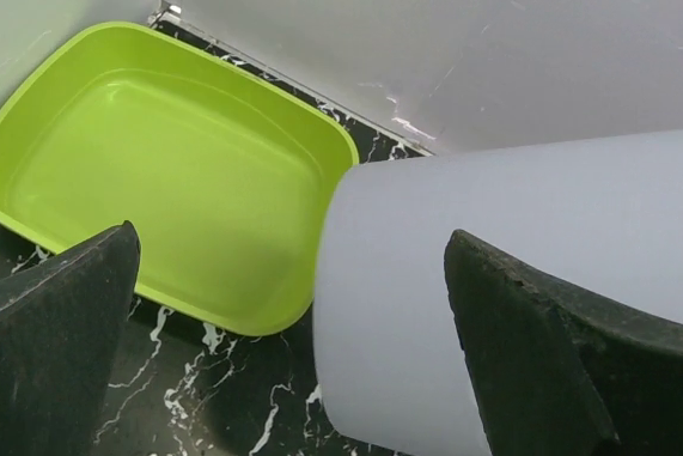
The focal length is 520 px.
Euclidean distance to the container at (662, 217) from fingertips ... 172 millimeters
